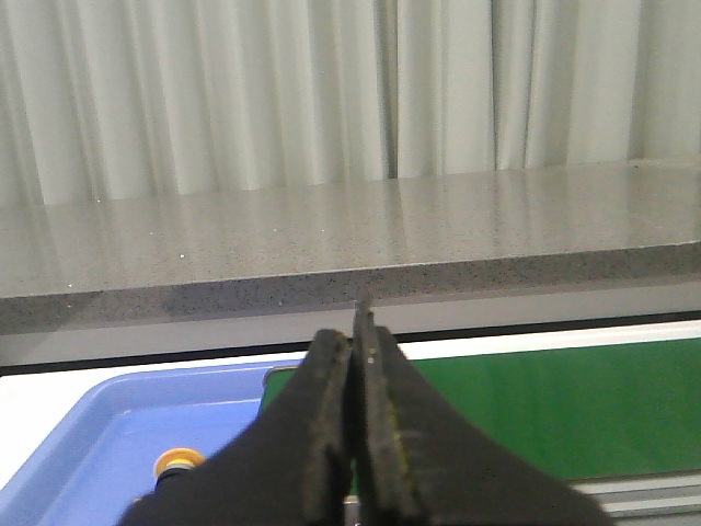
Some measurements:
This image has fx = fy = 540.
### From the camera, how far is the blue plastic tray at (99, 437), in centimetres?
48 centimetres.

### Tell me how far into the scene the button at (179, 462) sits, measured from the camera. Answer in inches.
The depth is 15 inches.

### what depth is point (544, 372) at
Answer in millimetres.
Its depth is about 404 millimetres.

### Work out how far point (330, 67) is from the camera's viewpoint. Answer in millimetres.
It's roughly 1037 millimetres from the lens.

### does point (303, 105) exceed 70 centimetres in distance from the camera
yes

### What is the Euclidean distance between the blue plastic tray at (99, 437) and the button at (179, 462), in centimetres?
About 13 centimetres, straight-line.

